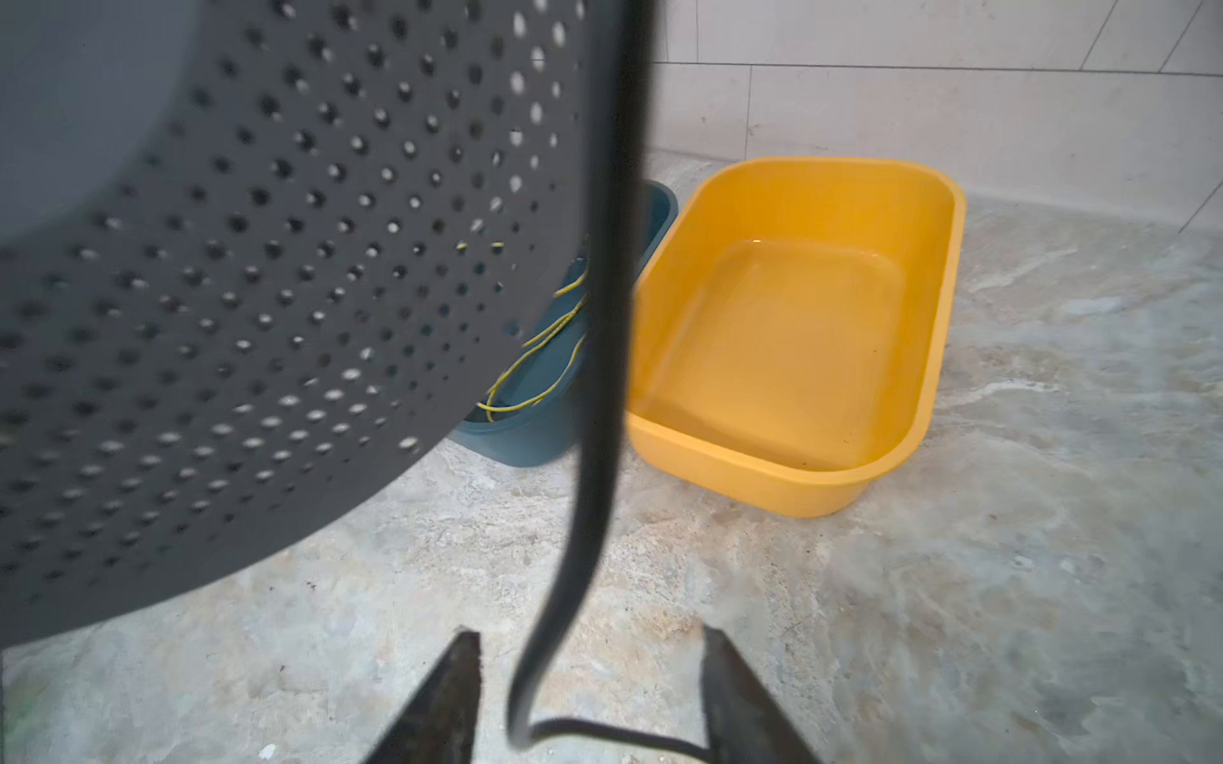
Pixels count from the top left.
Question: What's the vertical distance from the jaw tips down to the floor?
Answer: 14.3 cm

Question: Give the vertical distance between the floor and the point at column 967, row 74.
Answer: 6.5 cm

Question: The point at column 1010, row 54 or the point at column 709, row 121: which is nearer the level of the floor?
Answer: the point at column 709, row 121

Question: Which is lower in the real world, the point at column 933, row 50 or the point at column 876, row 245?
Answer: the point at column 876, row 245

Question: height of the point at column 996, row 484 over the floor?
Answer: 0.0 cm

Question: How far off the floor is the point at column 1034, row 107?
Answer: 4.7 cm

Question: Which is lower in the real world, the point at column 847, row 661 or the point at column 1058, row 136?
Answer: the point at column 847, row 661

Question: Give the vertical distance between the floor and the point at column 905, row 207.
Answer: 4.6 cm

